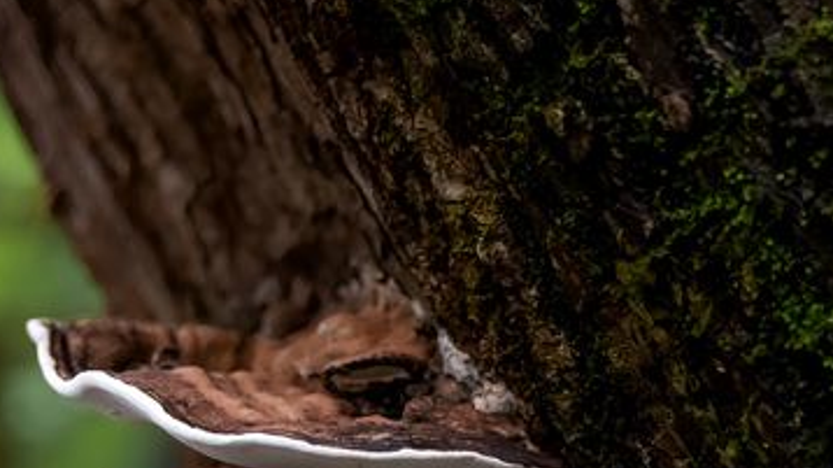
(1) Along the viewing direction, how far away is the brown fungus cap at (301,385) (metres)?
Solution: 0.675 metres
